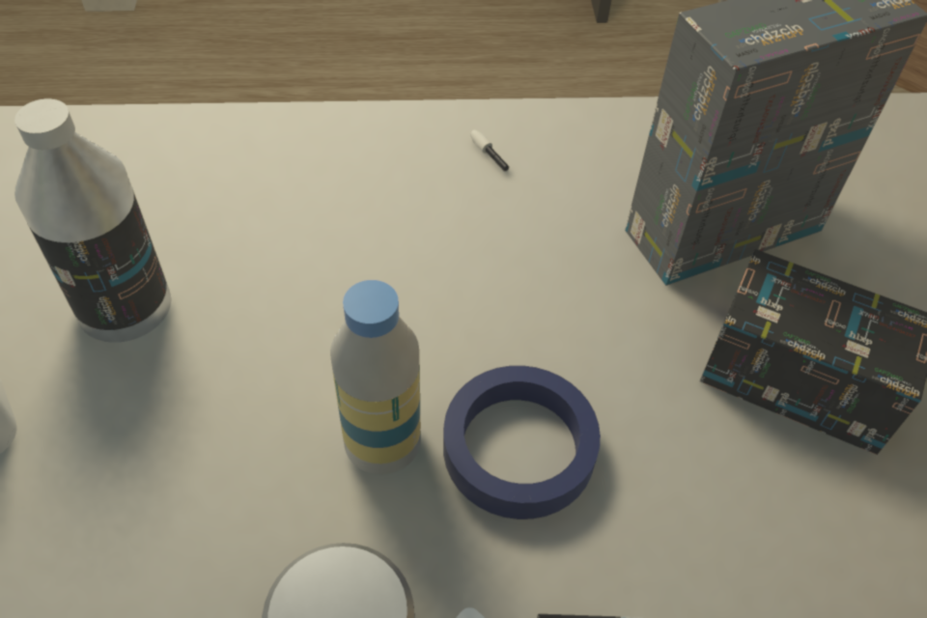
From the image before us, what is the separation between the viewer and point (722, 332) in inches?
23.56

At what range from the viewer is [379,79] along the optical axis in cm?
226.6

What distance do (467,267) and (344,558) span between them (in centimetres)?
26.3

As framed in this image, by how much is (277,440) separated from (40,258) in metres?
0.255

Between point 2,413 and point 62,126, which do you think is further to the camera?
point 2,413

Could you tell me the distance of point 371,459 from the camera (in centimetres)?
58.0

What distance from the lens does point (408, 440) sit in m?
0.577

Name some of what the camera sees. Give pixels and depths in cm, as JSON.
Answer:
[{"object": "plug", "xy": [488, 149], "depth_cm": 77.7}, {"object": "box", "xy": [821, 352], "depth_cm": 57.8}]

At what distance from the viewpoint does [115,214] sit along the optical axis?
572mm

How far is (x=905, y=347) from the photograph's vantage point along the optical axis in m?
0.583

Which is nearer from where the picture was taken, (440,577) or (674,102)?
(440,577)

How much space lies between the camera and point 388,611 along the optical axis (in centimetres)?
50.6

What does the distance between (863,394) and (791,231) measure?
181mm

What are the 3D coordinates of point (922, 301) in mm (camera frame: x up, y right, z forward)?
(6, 353, 698)

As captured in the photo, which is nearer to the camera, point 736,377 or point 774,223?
point 736,377

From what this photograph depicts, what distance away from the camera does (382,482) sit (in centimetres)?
59.3

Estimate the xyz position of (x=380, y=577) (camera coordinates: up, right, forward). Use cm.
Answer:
(-15.3, -4.7, 51.8)

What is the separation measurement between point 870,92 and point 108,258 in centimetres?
52.0
